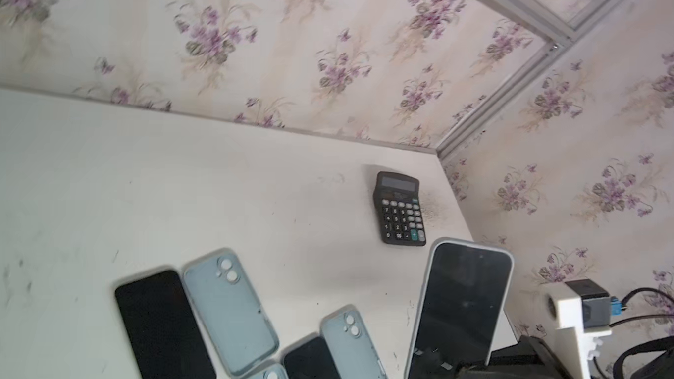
The light-blue phone case at pixel (227, 303) is fixed in place. Closer to the camera or farther from it: which way does the calculator have to go to reach it?
a: closer b: farther

a

The calculator remains still. In the picture, must the light-blue phone case at pixel (227, 303) travel down or up to get to it?
a: up b: down

a

From the camera's view, to reach the light-blue phone case at pixel (227, 303), which way must the calculator travel horizontally?
a: right b: left

b

